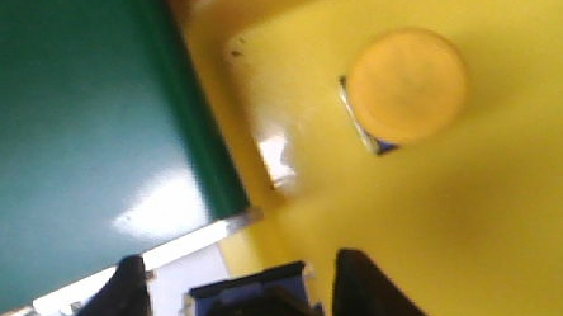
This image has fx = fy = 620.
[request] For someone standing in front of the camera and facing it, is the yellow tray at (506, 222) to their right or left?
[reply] Left.
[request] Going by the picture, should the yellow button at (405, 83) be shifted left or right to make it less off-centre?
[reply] Left.
